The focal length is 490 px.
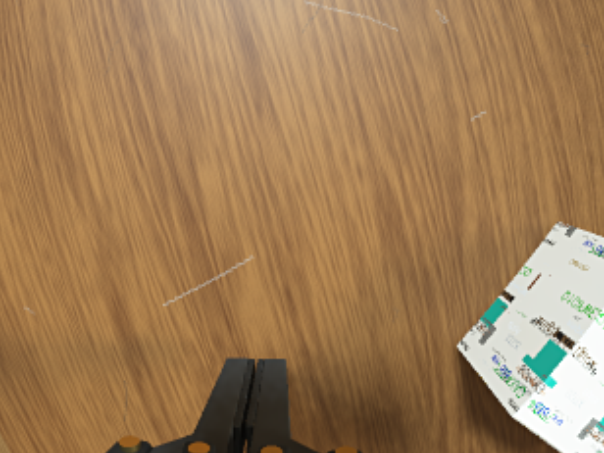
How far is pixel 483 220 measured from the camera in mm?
171

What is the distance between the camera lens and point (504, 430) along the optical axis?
188 mm

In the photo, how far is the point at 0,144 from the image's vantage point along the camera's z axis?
0.16 m

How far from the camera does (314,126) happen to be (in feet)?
0.53

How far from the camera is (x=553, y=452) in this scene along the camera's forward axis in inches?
7.59

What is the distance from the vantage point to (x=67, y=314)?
17.2 centimetres

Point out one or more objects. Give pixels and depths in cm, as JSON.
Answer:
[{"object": "box", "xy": [597, 357], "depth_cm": 12.4}]

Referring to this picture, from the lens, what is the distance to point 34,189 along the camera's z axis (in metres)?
0.16

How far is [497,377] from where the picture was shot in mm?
145
